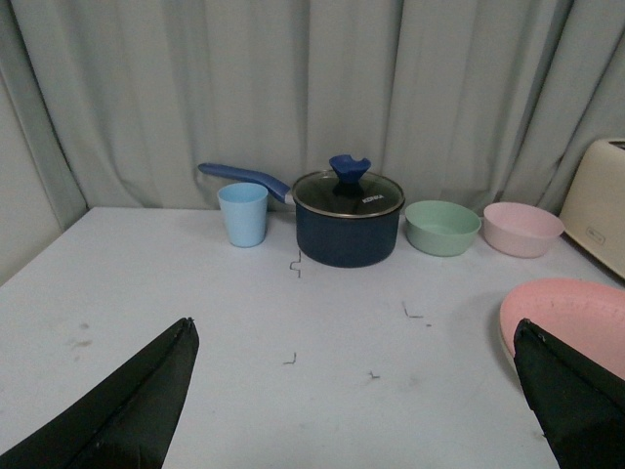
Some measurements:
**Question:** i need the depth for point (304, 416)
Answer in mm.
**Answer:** roughly 368 mm

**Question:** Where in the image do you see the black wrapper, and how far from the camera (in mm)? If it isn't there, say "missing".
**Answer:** missing

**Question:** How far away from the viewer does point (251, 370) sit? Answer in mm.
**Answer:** roughly 416 mm

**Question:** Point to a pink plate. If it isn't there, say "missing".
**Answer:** (571, 319)

